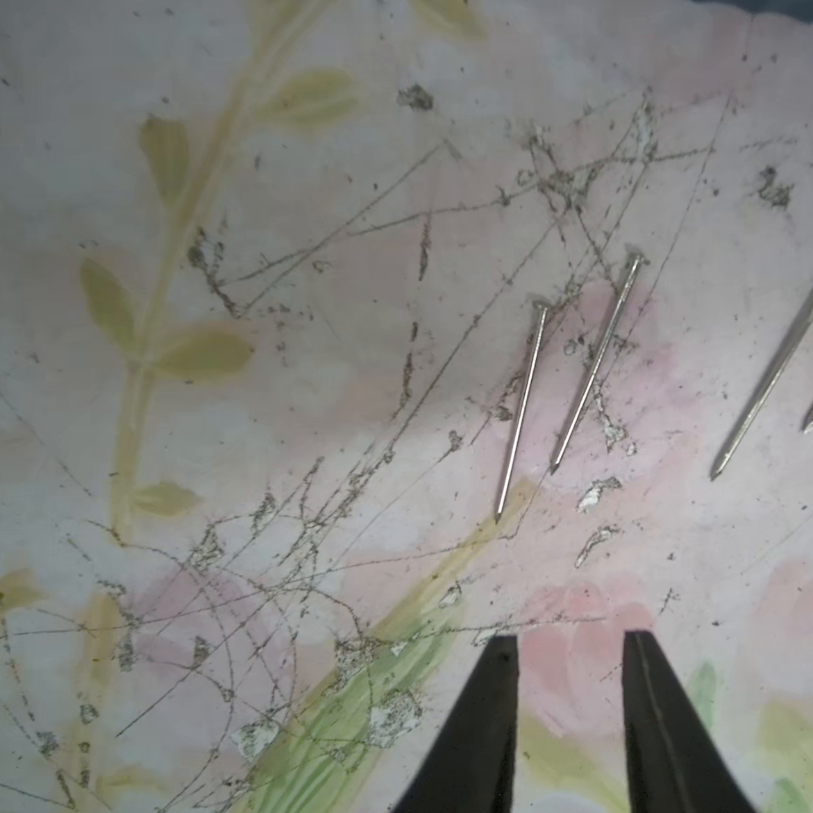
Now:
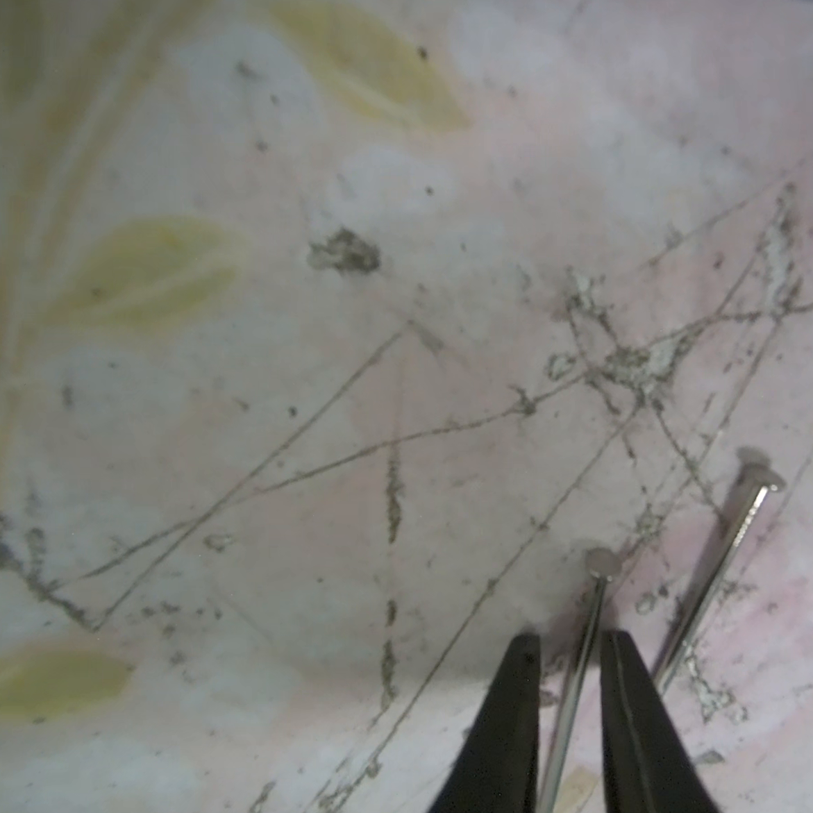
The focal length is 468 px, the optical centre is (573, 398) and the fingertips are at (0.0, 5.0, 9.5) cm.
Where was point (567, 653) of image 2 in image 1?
[520, 378]
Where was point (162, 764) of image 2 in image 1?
[256, 429]
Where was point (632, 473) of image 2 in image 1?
[563, 252]
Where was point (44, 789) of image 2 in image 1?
[179, 439]
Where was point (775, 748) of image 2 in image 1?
[656, 482]
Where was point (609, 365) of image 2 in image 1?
[552, 180]
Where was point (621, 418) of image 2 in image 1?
[557, 214]
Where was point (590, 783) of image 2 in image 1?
[531, 492]
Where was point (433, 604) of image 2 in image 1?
[440, 328]
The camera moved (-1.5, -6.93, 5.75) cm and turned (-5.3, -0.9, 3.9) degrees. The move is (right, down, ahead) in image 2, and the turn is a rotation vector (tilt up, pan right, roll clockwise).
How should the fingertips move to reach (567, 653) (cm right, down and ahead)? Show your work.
In image 1: (520, 378)
Lens distortion: small
Corrected for the turn = (520, 378) rotated by (5.3, 0.9, -3.9) degrees = (524, 338)
Disparity in y = 338 - 653 = -315 px
Pixels from centre = 338 - 398 = -60 px
Depth = (focal length · move down - pixels from centre · move ahead) / disparity = (468 · (-6.93) - (-60) · 5.75) / (-315) = (-3243.24 - (-345)) / (-315) = -2898.24 / (-315) = 9.2 cm
Right of the camera ≈ -0.1 cm
Down from the camera ≈ 4.7 cm
Offset = (right, down, depth) - fingertips = (-0.1, 4.7, 9.2) - (0.0, 5.0, 9.5) = (-0.1, -0.3, -0.3) cm
Between the fingers? yes
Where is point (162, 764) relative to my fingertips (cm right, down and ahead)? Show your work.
In image 1: (256, 429)
Lens distortion: small
Corrected for the turn = (256, 429) rotated by (5.3, 0.9, -3.9) degrees = (269, 407)
Disparity in y = 407 - 764 = -357 px
Pixels from centre = 407 - 398 = 9 px
Depth = (focal length · move down - pixels from centre · move ahead) / disparity = (468 · (-6.93) - 9 · 5.75) / (-357) = (-3243.24 - 51.75) / (-357) = -3294.99 / (-357) = 9.2 cm
Right of the camera ≈ -8.1 cm
Down from the camera ≈ 6.8 cm
Offset = (right, down, depth) - fingertips = (-8.1, 6.8, 9.2) - (0.0, 5.0, 9.5) = (-8.1, 1.8, -0.3) cm
Between the fingers? no
